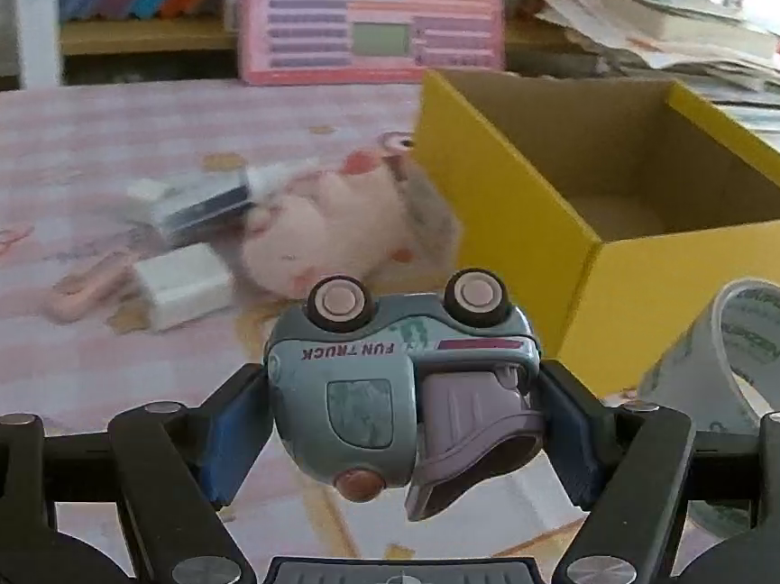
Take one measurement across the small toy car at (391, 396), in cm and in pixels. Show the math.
Physical size: about 5.1 cm
Edge pixels: (272, 403), (530, 389)
Size in pixels = sqrt((530 - 272)^2 + (403 - 389)^2) = 258 px
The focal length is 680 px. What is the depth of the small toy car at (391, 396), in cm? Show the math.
Distance from the camera = focal length * physical size / size in pixels = 680 * 5.1 / 258 = 13.4 cm
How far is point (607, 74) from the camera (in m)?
0.912
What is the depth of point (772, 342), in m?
0.223
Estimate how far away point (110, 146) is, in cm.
54.7
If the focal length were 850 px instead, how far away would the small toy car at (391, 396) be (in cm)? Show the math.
Distance from the camera = focal length * physical size / size in pixels = 850 * 5.1 / 258 = 16.8 cm
